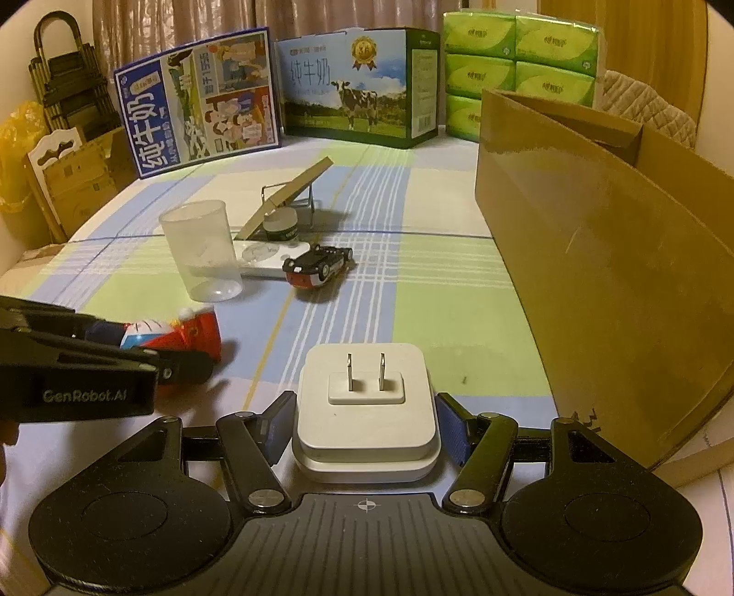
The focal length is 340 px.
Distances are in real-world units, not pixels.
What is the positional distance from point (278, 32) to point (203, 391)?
4.904 feet

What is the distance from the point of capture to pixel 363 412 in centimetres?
12.0

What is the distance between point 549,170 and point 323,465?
0.18m

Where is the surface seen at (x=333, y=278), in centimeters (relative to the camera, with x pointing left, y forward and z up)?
(2.4, 25.9, 3.0)

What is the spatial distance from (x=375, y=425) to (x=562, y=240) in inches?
5.14

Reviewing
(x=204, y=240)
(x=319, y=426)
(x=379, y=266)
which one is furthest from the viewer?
(x=379, y=266)

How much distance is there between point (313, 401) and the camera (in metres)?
0.12

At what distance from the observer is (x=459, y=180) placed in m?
0.39

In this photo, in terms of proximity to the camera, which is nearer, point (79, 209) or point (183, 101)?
point (183, 101)

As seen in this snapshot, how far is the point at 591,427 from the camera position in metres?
0.12

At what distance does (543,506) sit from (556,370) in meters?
0.14

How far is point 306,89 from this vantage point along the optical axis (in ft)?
1.63

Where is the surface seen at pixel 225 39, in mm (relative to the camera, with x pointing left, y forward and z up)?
(217, 368, 431)

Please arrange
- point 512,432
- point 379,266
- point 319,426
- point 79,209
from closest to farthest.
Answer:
point 512,432 < point 319,426 < point 379,266 < point 79,209

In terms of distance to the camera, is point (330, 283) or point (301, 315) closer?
point (301, 315)

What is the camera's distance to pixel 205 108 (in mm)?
444

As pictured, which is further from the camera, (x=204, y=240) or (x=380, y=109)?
(x=380, y=109)

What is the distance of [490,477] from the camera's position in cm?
6.4

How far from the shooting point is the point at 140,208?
0.40 meters

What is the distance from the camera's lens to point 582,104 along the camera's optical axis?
1.140ft

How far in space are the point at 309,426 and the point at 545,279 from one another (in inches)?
5.99

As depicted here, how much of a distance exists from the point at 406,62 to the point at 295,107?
243 mm

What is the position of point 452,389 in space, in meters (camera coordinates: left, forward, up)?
(-0.048, 0.181, -0.039)
